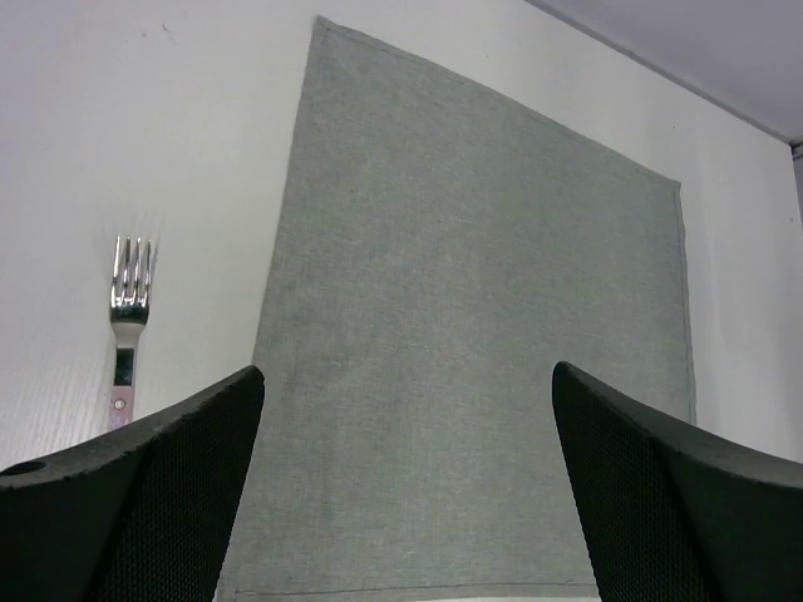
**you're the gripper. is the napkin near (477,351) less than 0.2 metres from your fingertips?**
No.

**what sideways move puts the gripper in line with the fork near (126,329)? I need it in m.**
Left: 0.193 metres.

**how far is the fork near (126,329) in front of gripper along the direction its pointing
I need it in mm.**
Around 121 millimetres.

